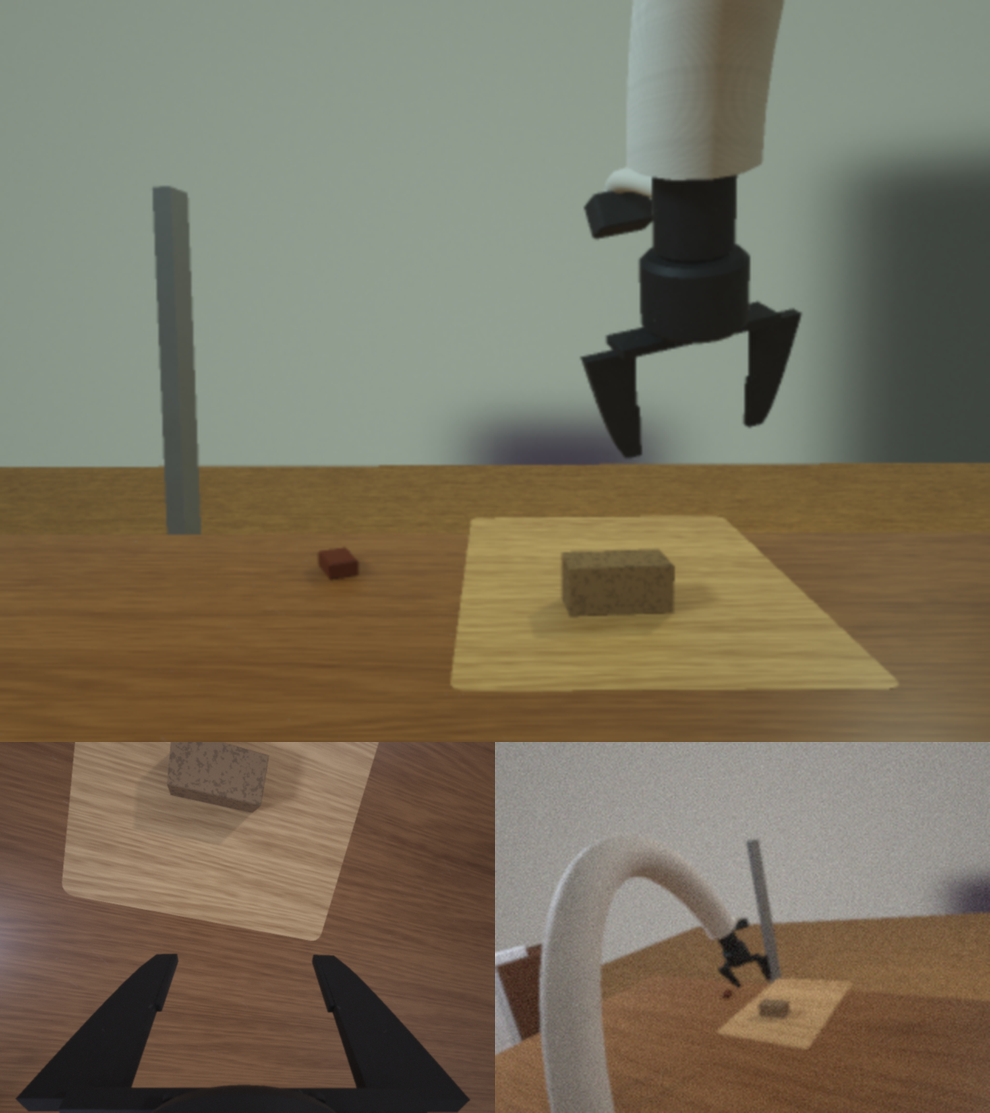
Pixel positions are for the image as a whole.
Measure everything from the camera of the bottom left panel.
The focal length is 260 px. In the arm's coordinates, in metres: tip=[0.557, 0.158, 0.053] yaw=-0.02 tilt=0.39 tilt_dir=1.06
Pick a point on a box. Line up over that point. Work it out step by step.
Box: at (217, 774)
Spot straight below the gripper: (219, 908)
Gap right in the image ≈ -0.002 m
Gap up in the image ≈ 0.113 m
Image right, in the arm's axes = (cos(yaw), sin(yaw)) = (cos(-0.02), sin(-0.02)) = (1.000, -0.020)
Image up, in the arm's axes = (-sin(yaw), cos(yaw)) = (0.020, 1.000)
Move = gap right × image right + gap up × image up = -0.002 × (1.000, -0.020) + 0.113 × (0.020, 1.000) = (0.000, 0.113) m
Target = tip + move = (0.557, 0.158) + (0.000, 0.113) = (0.557, 0.271) m
Distance to move = √(0.000² + 0.113²) = 0.113 m
Lined up already (within 0.02 m)? 0.113 ≥ 0.02, so no
